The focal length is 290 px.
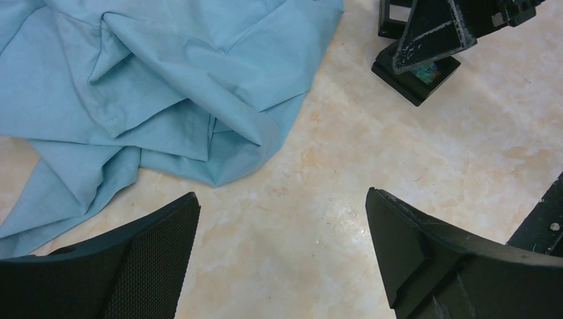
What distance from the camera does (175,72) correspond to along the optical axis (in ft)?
0.708

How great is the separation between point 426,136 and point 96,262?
0.304 meters

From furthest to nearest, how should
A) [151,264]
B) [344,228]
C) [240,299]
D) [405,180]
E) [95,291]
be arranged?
[405,180] → [344,228] → [240,299] → [151,264] → [95,291]

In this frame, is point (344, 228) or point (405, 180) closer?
point (344, 228)

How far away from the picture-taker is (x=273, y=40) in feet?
0.982

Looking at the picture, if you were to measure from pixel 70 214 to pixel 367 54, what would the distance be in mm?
341

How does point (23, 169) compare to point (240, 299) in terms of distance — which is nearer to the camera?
point (240, 299)

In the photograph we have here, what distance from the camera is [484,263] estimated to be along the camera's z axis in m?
0.063

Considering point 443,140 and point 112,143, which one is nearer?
point 112,143

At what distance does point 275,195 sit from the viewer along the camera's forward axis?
0.264m

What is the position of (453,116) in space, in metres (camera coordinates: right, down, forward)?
(0.181, -0.047, 0.309)

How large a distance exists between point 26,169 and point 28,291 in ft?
0.939

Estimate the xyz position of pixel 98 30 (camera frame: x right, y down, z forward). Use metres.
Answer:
(-0.143, -0.098, 0.216)

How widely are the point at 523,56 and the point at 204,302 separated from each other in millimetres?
450

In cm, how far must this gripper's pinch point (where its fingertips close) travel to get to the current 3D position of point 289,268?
11.5

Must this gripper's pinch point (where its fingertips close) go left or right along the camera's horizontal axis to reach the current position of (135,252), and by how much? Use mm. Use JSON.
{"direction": "left", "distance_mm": 45}

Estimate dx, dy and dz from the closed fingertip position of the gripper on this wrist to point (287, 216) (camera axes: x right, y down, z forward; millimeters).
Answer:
(1, 31, 108)

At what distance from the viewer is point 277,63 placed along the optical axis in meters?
0.300

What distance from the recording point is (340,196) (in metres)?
0.267

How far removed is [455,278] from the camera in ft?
0.243

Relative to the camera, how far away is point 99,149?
24.6 centimetres

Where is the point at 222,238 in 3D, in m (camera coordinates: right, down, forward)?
(-0.055, 0.068, 0.246)

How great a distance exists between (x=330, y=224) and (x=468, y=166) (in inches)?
6.14

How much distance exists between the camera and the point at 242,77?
295 millimetres

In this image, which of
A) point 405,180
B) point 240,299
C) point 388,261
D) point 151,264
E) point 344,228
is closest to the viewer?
point 151,264

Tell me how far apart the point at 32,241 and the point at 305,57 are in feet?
0.959

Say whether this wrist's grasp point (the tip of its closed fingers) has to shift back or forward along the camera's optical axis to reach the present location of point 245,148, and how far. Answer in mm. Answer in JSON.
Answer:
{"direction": "forward", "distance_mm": 95}
